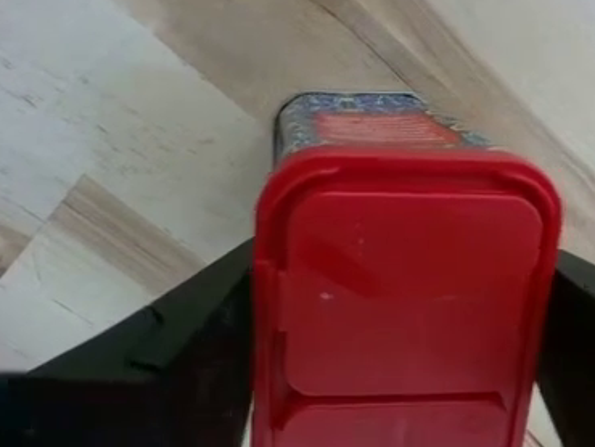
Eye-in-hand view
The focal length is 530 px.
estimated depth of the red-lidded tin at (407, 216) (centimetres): 7.5
